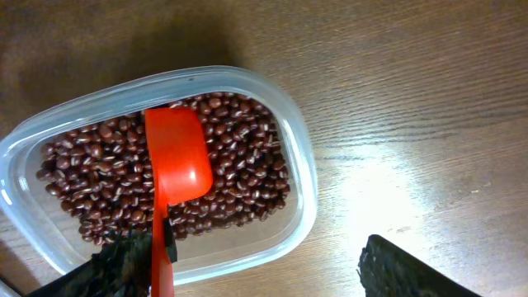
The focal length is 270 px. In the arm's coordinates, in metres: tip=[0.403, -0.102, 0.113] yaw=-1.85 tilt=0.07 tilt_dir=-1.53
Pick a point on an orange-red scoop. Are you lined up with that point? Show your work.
Orange-red scoop: pixel (175, 133)
Spot straight below the gripper: (254, 157)
Error right in the image ~ -0.044 m
Error up in the image ~ 0.020 m
Image right, in the arm's axes = (cos(yaw), sin(yaw)) = (cos(-1.85), sin(-1.85)) = (-0.276, -0.961)
Image up, in the arm's axes = (-sin(yaw), cos(yaw)) = (0.961, -0.276)
Move = error right * image right + error up * image up = -0.044 * (-0.276, -0.961) + 0.020 * (0.961, -0.276) = (0.031, 0.037) m
Goal = tip + move = (0.403, -0.102) + (0.031, 0.037) = (0.434, -0.065) m
Length of the move = sqrt(0.031**2 + 0.037**2) = 0.048 m
Lined up (within 0.02 m)? 0.048 >= 0.02, so no
